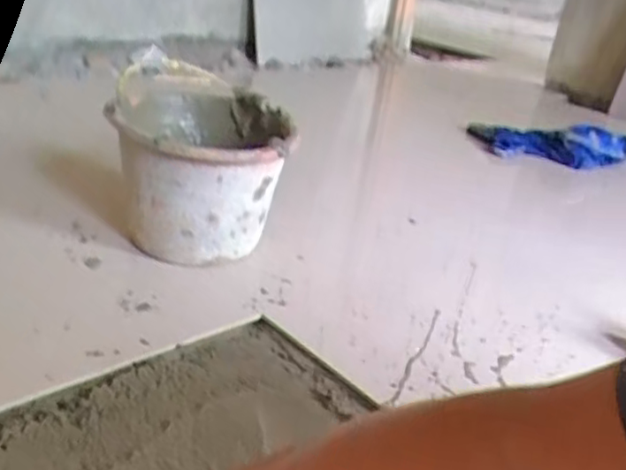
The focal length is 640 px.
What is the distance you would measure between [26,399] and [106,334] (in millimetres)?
119

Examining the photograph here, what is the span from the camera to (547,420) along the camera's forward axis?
227 millimetres

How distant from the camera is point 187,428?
2.043 feet

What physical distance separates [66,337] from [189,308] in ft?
0.506

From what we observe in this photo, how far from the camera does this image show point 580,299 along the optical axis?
130.3cm

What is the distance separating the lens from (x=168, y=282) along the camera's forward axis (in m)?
0.851

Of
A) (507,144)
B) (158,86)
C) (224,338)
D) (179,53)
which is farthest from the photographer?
(179,53)

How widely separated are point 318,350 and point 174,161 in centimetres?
29.6

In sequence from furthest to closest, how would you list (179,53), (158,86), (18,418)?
1. (179,53)
2. (158,86)
3. (18,418)

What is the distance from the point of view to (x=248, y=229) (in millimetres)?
914

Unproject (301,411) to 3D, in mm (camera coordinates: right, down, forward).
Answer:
(-12, 182, 658)

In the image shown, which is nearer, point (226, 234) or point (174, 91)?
point (226, 234)

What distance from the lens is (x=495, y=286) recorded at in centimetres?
124.8

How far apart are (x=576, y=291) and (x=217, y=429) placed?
92.7 centimetres

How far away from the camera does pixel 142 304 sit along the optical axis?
0.801 meters

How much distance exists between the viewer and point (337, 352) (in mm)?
762

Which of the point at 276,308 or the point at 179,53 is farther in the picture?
the point at 179,53

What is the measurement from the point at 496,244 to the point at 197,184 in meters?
0.702

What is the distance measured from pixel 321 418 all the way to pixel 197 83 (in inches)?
23.67

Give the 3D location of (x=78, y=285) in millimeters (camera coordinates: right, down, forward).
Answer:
(-301, 65, 814)

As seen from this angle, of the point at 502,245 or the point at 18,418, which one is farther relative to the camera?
the point at 502,245

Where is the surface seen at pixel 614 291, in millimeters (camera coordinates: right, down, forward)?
(621, 116, 1312)

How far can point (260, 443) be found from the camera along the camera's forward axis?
24.17 inches
